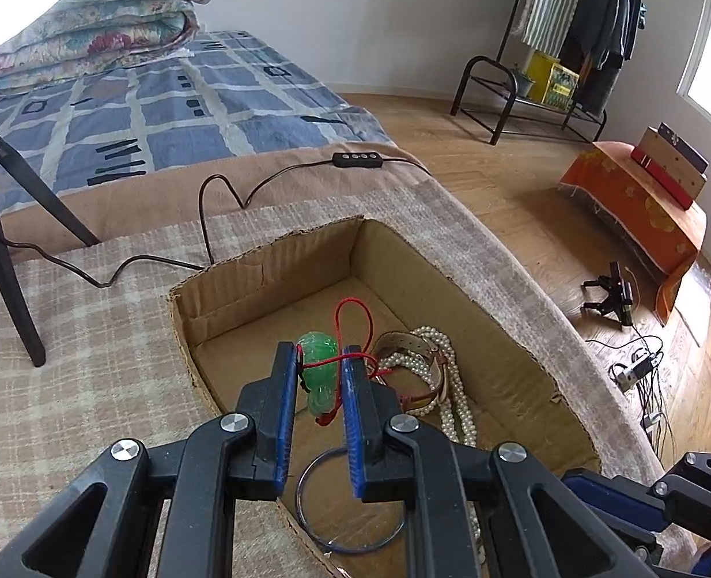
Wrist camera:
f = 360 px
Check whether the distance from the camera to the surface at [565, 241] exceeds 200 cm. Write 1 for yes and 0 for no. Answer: 0
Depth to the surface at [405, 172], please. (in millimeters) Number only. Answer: 460
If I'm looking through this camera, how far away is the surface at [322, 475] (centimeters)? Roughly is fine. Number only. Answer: 19
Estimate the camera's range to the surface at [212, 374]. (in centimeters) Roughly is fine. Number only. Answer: 22
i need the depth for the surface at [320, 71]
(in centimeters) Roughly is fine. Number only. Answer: 140
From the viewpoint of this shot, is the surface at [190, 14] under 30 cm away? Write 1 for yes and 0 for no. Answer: 0
